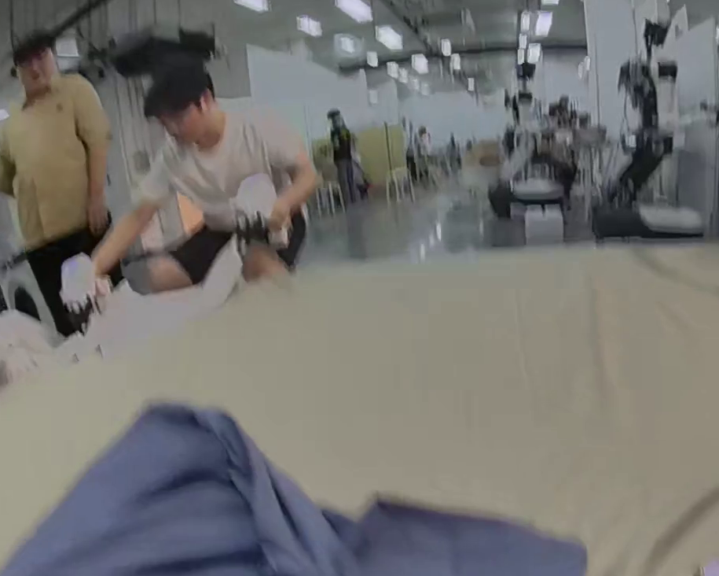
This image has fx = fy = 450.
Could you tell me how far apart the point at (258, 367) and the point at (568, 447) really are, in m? 0.482 m or so.
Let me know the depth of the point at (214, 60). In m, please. 6.923 m from the camera.
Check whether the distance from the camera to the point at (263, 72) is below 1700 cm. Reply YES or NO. YES
